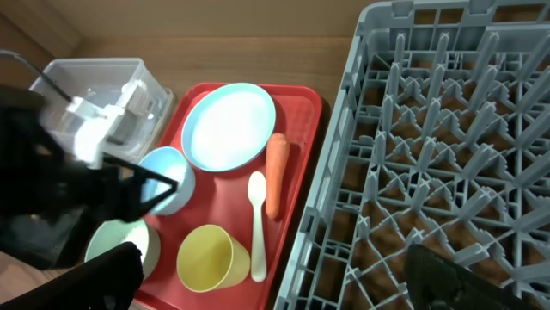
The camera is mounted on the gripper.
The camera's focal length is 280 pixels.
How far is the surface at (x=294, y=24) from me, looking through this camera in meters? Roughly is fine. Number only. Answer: 0.55
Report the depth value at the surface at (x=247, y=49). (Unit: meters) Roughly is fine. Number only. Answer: 0.61
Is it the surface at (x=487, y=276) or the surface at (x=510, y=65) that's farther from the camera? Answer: surface at (x=510, y=65)
